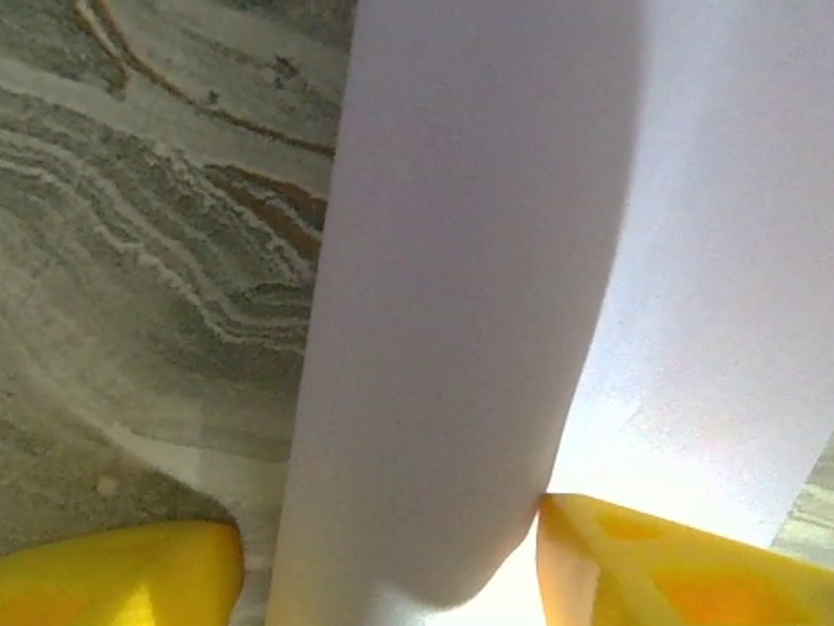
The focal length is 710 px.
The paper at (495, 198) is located 4.9cm from the end effector's fingertips.
